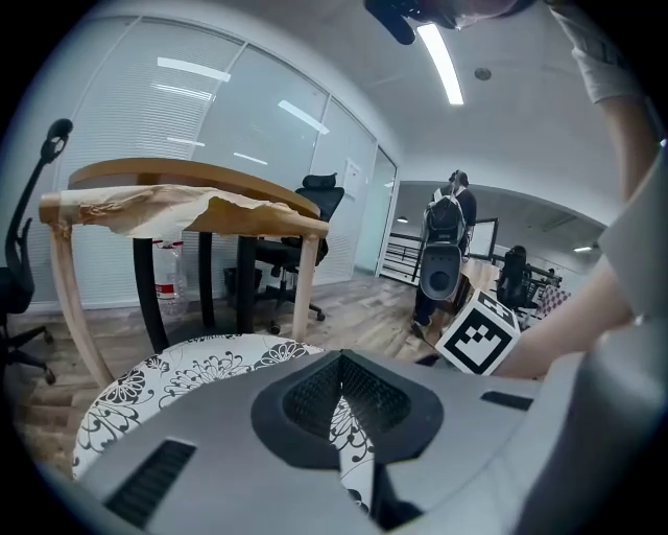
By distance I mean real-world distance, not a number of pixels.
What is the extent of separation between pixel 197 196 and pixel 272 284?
1446 mm

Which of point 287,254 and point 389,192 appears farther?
point 389,192

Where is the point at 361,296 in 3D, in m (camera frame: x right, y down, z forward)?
(0.328, 0.327, 1.899)

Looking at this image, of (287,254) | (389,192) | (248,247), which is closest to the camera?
(248,247)

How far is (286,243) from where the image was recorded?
136.2 centimetres

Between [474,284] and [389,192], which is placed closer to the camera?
[474,284]

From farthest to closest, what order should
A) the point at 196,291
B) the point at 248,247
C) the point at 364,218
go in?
the point at 364,218 → the point at 196,291 → the point at 248,247

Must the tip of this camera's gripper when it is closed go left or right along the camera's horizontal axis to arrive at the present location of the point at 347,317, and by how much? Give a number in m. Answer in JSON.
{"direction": "right", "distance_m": 0.096}

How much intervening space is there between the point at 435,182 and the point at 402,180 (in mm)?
657

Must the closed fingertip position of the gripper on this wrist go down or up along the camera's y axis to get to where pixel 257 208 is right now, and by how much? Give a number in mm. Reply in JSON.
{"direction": "up", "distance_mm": 134}

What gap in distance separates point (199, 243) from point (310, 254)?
0.820 meters

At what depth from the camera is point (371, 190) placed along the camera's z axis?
2.295 metres

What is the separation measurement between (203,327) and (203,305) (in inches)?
6.18

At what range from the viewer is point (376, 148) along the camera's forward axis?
206.3 centimetres

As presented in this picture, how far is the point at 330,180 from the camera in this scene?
1245 mm

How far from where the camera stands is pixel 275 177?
122.6cm

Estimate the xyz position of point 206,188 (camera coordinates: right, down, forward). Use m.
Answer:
(-0.168, -0.106, 0.158)

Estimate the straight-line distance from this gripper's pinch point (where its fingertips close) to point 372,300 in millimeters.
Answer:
1787

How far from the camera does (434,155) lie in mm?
2293

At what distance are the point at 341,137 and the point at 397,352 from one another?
2280mm

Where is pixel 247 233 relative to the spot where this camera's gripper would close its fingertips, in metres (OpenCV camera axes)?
(-0.132, -0.105, 0.095)

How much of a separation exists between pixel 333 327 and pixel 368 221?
6.250 ft

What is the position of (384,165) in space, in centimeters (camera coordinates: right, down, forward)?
(86.3, -181.2, 238.3)

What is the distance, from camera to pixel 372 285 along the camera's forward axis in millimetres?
2459

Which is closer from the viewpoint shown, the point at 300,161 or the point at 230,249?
the point at 230,249

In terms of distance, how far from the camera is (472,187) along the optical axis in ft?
6.605

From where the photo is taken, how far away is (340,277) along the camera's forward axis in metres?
2.311
